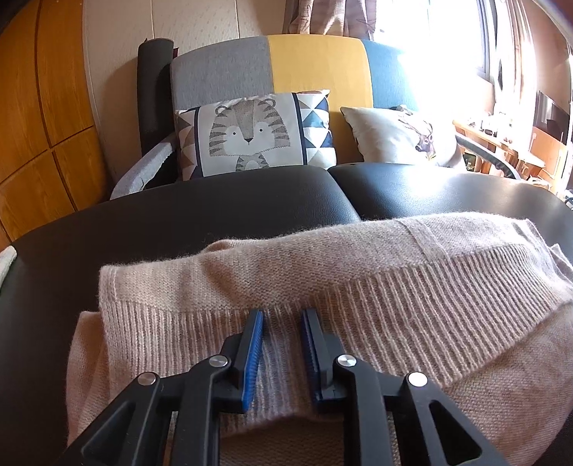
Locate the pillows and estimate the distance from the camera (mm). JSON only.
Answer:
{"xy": [255, 133], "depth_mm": 682}

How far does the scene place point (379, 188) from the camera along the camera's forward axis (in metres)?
0.30

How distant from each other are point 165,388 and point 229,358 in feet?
0.09

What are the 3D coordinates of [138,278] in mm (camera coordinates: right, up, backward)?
(-95, -28, -129)

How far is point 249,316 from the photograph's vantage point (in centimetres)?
10.6

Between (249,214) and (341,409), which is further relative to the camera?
(249,214)

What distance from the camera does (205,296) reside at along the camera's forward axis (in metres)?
0.13

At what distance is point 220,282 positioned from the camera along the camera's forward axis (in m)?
0.13

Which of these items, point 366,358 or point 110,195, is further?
point 110,195

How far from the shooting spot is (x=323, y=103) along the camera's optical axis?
708 mm

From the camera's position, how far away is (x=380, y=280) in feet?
0.39

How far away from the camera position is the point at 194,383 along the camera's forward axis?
0.06 meters

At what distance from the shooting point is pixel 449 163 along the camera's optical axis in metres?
0.73

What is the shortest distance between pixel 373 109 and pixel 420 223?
764 millimetres

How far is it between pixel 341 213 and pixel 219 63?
0.80 meters

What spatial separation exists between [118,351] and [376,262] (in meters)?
0.16

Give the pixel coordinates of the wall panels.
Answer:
[28, 119]

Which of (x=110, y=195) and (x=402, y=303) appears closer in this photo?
(x=402, y=303)

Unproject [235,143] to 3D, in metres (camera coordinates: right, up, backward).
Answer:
(-0.152, 0.274, -0.681)

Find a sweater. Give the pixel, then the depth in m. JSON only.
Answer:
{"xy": [363, 269], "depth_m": 0.125}
